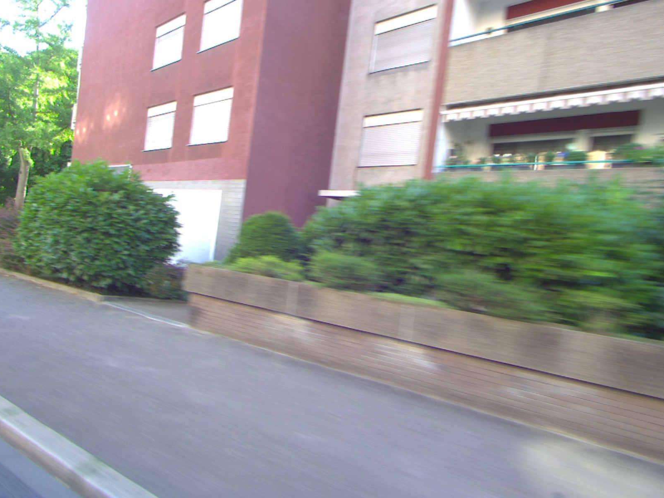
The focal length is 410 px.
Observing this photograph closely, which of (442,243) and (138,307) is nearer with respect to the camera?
(442,243)

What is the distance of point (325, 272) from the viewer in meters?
4.99

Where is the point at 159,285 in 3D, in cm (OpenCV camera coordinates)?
(-348, 71, 804)

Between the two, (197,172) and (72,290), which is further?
(197,172)

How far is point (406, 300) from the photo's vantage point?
15.0 ft

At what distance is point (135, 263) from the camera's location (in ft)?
25.8

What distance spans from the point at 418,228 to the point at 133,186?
6.06m

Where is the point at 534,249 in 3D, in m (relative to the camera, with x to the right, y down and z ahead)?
(2.05, 0.01, 4.29)

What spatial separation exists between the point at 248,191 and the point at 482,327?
26.0ft

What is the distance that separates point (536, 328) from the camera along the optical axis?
12.8ft

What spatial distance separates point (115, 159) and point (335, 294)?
14.5 m

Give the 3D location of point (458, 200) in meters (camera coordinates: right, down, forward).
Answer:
(1.43, -0.53, 4.73)

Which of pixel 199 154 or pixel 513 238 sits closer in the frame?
pixel 513 238

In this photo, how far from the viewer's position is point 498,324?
159 inches

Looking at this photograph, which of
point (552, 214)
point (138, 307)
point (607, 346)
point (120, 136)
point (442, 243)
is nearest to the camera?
point (607, 346)

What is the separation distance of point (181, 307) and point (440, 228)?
5.66 m

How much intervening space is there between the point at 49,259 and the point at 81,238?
41.3 inches

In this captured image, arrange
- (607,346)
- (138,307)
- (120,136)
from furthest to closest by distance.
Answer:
(120,136) > (138,307) > (607,346)

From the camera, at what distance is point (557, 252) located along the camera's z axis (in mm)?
4113

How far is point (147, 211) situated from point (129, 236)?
64cm

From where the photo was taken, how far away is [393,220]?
491 centimetres

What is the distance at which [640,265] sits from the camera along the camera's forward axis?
4018 mm

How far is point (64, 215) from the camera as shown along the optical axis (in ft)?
23.9
